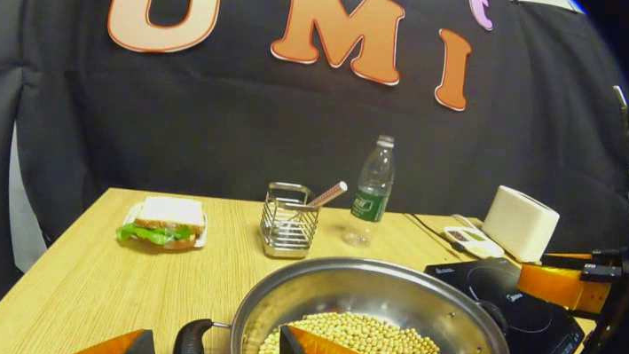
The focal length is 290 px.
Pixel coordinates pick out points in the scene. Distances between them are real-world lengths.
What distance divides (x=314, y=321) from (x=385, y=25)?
816 millimetres

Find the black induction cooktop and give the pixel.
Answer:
[528,316]

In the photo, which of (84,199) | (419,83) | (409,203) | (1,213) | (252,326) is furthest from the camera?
(409,203)

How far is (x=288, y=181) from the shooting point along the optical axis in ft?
2.510

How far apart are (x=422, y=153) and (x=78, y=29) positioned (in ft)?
3.443

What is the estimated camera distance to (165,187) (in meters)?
0.667

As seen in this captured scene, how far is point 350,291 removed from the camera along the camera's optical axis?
0.994 feet

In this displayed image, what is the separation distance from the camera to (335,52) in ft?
2.247

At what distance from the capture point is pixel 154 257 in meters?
0.329

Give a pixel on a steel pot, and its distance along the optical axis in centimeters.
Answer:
[364,285], 30.8 centimeters

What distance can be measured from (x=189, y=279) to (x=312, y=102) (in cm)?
56.4

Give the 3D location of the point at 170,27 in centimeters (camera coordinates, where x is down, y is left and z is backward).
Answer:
(-41.8, 30.3, -52.8)

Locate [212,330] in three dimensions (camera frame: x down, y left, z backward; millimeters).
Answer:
(183, 95, -243)

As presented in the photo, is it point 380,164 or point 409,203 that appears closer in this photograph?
point 380,164

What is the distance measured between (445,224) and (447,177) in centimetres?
21.9

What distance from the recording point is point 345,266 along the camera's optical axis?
301 mm

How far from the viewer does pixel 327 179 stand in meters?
0.794

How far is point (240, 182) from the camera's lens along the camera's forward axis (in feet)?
2.389

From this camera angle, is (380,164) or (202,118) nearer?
(380,164)
